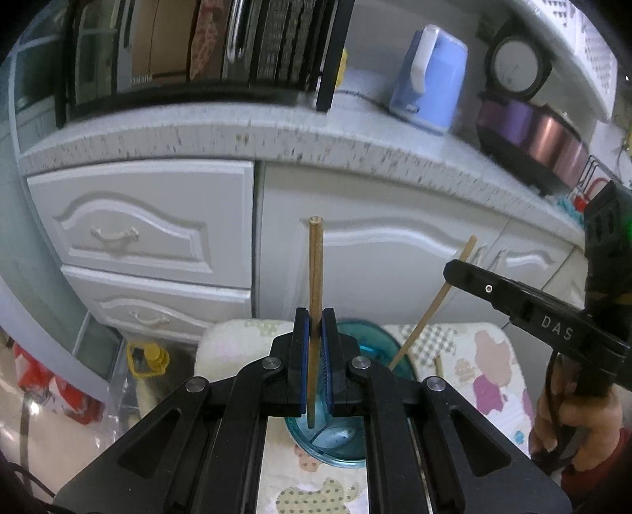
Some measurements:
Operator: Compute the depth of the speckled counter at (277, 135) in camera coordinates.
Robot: 22.4 cm, roughly.
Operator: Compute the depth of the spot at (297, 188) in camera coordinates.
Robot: 29.2 cm, roughly.
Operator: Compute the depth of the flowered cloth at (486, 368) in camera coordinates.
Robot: 33.1 cm, roughly.
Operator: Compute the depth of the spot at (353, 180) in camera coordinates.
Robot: 28.6 cm, roughly.
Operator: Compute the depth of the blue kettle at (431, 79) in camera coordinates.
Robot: 35.9 cm, roughly.
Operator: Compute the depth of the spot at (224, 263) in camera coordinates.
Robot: 34.7 cm, roughly.
